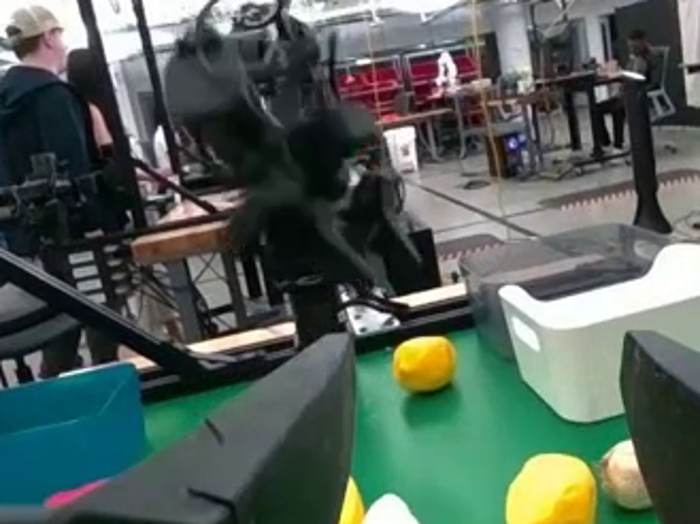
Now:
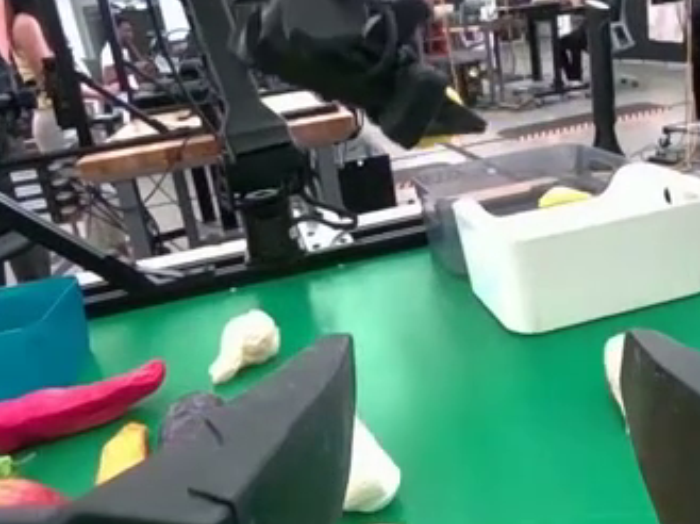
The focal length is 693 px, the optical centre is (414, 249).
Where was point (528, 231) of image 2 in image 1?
[575, 316]
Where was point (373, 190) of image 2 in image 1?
[417, 267]
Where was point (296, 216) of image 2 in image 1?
[344, 300]
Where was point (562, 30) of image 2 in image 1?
[600, 100]
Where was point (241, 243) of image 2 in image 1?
[290, 326]
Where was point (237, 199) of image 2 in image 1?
[285, 284]
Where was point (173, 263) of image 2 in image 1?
[224, 347]
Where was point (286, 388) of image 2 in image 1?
on the gripper
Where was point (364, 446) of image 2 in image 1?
out of view
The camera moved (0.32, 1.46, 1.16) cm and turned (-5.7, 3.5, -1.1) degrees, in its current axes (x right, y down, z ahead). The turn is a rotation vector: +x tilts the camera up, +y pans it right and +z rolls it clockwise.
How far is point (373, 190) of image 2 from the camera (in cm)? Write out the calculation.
In image 1: (417, 267)
Lens distortion: small
Without the rotation = (417, 267) rotated by (5.7, -3.5, 1.1) degrees = (375, 198)
Parallax in y = 198 − 190 = 8 px, too small to triangulate
Depth ≈ 273.8 cm
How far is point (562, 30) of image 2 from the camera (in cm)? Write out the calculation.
In image 1: (600, 100)
Lens distortion: small
Without the rotation = (600, 100) rotated by (5.7, -3.5, 1.1) degrees = (563, 32)
Parallax in y = 32 − 30 = 2 px, too small to triangulate
Depth ≈ 494.0 cm
